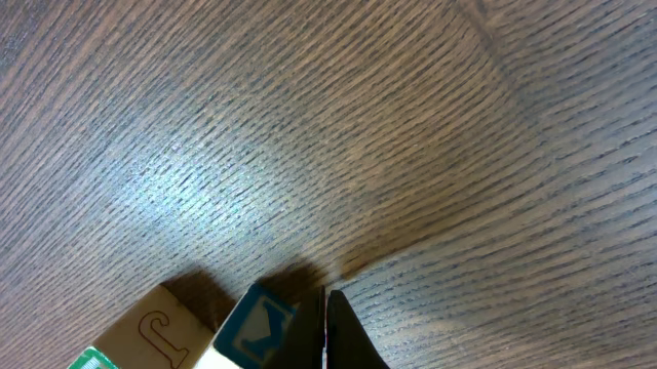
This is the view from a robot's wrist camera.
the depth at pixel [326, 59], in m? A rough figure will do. The camera is 0.09 metres from pixel [326, 59].
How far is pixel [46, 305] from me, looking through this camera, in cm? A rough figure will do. The depth is 14 centimetres.
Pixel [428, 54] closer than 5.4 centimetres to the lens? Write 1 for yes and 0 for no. 0
